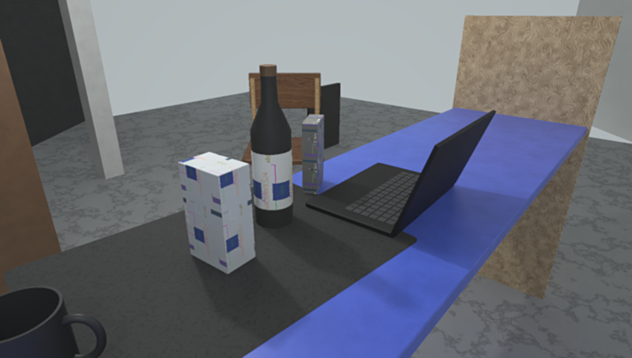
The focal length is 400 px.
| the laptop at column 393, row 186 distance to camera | 36.3 inches |
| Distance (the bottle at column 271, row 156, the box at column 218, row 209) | 6.3 inches |
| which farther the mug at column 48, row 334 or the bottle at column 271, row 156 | The bottle |
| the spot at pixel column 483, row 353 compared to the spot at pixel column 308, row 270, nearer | The spot at pixel column 308, row 270 |
